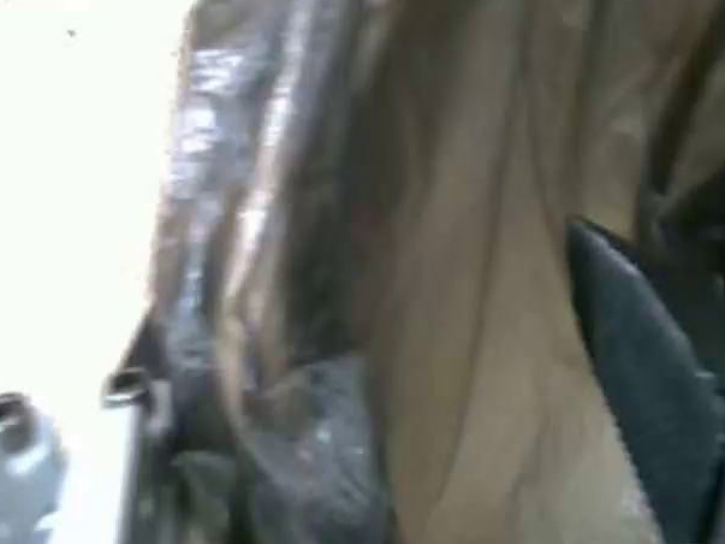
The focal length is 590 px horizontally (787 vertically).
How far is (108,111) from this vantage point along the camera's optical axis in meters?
0.324

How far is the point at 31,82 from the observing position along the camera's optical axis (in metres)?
0.325

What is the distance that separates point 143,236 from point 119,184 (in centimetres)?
2.7

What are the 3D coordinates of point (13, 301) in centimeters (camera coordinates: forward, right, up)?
(28.7, -17.2, -1.1)

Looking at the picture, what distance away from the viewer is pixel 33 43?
1.090 feet

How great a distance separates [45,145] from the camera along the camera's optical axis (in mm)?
315

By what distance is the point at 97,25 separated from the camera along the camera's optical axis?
0.340 m

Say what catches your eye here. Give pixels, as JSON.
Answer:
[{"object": "crumpled bag", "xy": [447, 181]}]

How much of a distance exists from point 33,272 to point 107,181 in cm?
5.1

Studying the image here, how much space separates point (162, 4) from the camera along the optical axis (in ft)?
1.140

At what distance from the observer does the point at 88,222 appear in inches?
11.92

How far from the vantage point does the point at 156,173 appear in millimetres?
315

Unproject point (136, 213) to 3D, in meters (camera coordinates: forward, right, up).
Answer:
(0.307, -0.118, 0.023)
